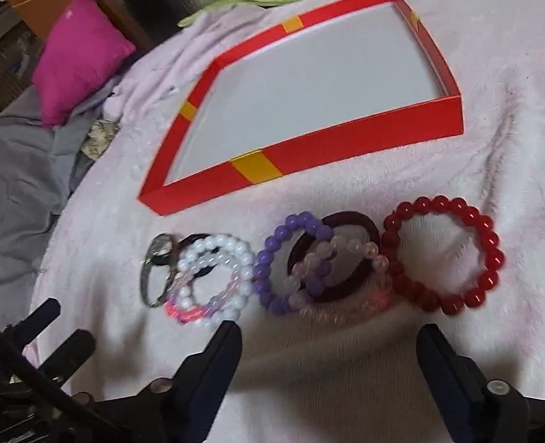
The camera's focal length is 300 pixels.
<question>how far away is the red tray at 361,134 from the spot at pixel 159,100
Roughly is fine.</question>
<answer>About 61 centimetres apart.</answer>
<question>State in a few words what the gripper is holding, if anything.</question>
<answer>Nothing, it is empty.</answer>
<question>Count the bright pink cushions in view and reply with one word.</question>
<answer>One</answer>
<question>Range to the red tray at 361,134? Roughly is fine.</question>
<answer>It's 17 centimetres away.</answer>
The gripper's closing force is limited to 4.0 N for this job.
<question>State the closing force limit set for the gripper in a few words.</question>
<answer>4.0 N</answer>
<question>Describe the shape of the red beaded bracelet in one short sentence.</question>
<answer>It is a round ring.</answer>
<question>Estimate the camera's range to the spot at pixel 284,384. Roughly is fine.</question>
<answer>About 14 centimetres.</answer>
